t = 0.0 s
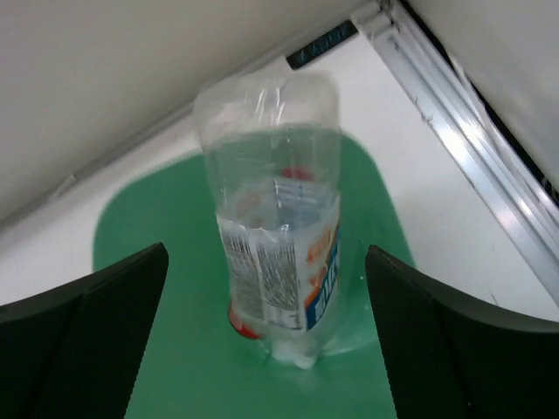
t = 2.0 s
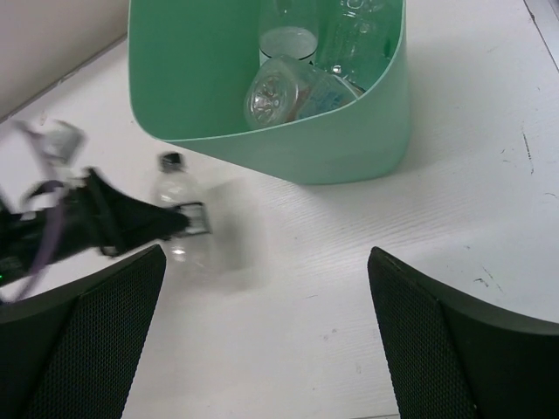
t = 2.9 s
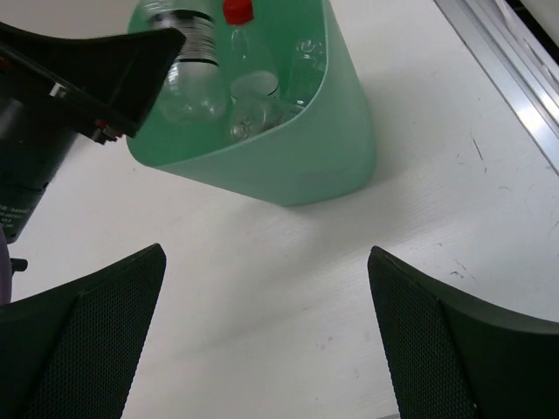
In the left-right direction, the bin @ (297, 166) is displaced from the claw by 0.9 in right.
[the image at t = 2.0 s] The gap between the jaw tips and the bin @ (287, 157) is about 6.1 in.
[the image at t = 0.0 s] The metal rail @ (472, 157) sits 15.4 in from the gripper's fingertips.
